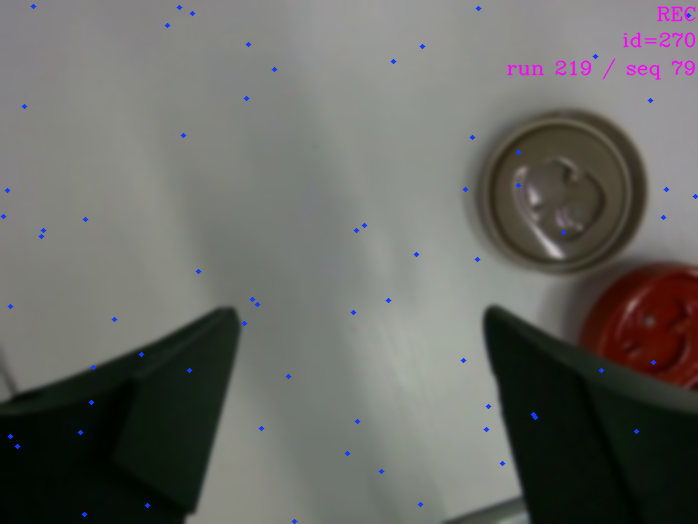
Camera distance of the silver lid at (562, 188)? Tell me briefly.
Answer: Estimated at 30.5 centimetres.
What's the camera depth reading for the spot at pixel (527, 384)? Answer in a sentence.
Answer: The camera is 11.0 centimetres from the spot at pixel (527, 384).
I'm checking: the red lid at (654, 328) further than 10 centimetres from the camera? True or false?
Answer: true
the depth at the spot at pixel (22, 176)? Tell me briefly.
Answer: 30.3 centimetres from the camera.
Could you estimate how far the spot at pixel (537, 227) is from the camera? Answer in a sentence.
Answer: Its depth is about 30.4 centimetres.
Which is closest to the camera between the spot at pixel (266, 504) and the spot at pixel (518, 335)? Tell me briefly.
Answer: Closer: the spot at pixel (518, 335)
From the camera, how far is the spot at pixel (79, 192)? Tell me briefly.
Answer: Approximately 30.4 centimetres.
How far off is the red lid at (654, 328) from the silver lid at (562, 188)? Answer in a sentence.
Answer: My estimate is 11.7 centimetres.
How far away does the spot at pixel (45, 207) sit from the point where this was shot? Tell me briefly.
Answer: 30.4 centimetres or so.
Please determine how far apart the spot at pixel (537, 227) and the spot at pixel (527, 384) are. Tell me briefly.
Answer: Somewhere around 22.0 centimetres.
